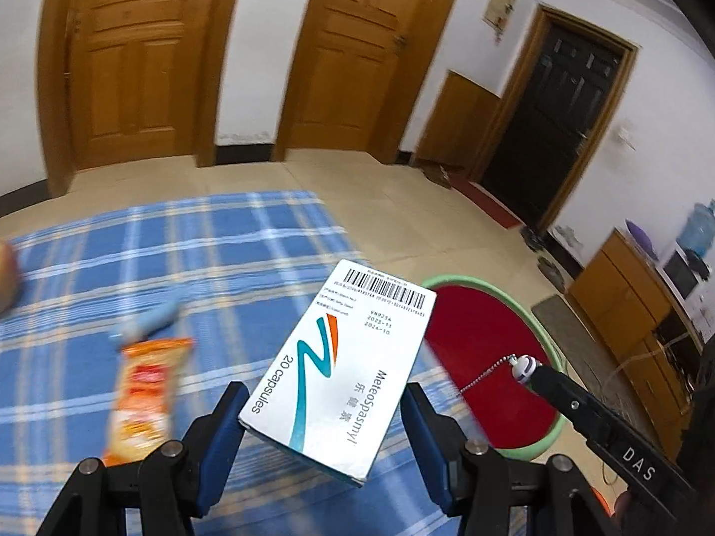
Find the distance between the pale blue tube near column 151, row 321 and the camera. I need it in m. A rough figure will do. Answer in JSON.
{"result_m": 0.20}

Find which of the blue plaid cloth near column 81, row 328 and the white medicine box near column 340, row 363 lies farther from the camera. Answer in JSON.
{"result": "blue plaid cloth"}

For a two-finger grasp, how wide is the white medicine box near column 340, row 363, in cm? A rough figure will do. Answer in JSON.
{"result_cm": 5}

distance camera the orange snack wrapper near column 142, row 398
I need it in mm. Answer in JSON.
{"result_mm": 156}

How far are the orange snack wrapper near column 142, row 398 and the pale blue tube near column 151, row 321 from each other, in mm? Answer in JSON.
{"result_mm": 68}

